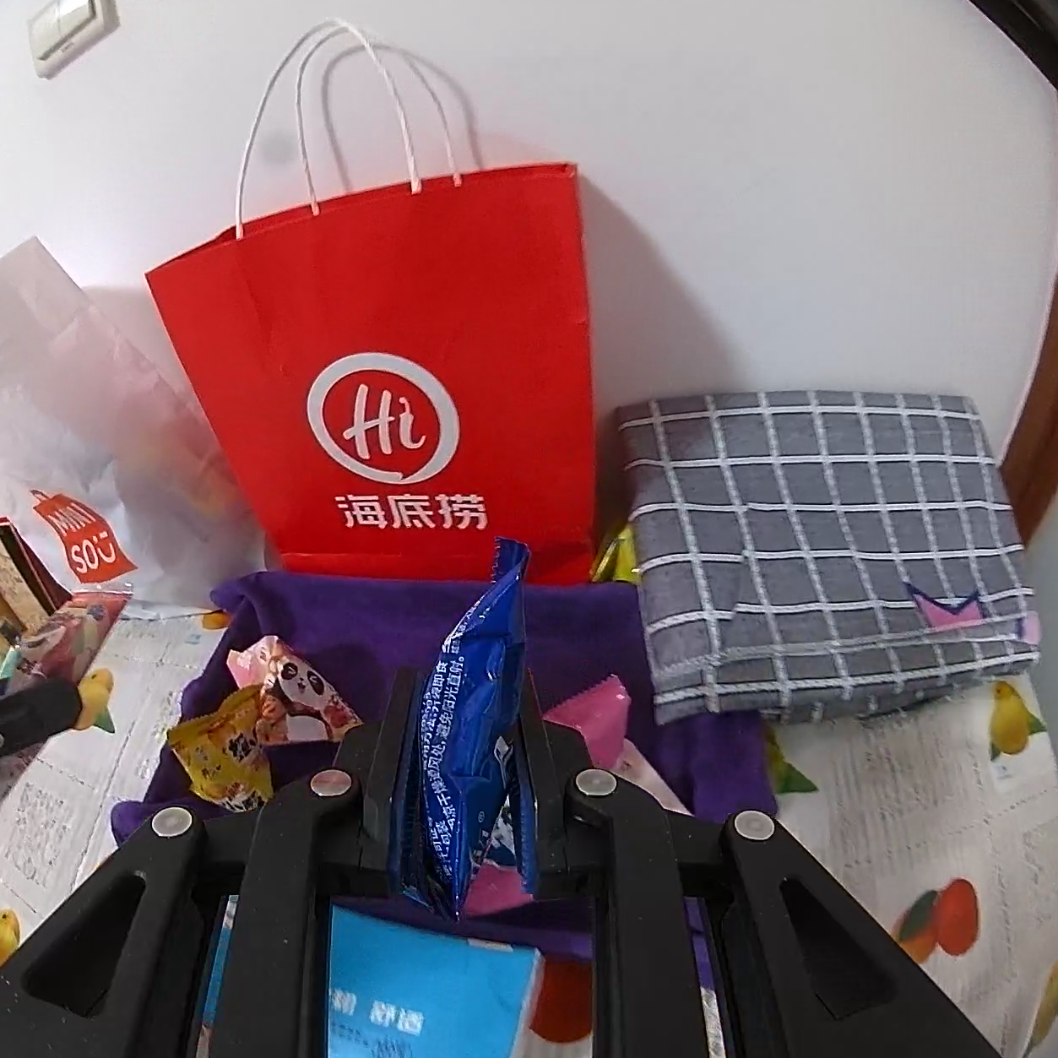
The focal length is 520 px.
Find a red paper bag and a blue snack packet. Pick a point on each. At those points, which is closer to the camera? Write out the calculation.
Red paper bag: at (384, 355), depth ≈ 23.8 cm
Blue snack packet: at (459, 758), depth ≈ 8.6 cm
Comparison: 8.6 < 23.8
Closer: blue snack packet
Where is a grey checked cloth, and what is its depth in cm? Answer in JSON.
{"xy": [830, 545], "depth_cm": 27.7}
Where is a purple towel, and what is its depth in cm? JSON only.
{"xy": [356, 629], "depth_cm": 35.6}
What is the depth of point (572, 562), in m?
0.326
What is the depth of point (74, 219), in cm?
26.7
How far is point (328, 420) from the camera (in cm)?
27.1
